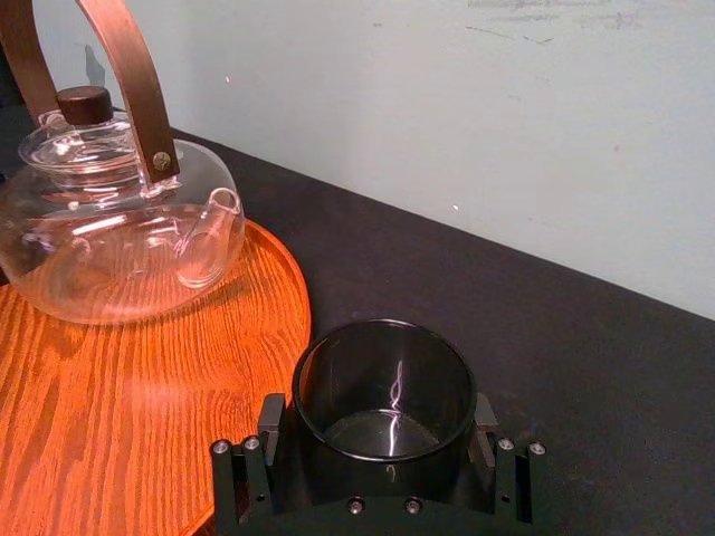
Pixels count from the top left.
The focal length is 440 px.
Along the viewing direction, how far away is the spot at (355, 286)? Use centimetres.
29.9 centimetres.
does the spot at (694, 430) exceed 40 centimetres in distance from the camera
No.
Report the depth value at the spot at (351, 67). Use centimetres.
36.9 centimetres.
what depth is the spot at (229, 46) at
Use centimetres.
45.3 centimetres.
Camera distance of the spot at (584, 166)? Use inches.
11.4 inches.
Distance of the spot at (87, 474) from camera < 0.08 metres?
No.
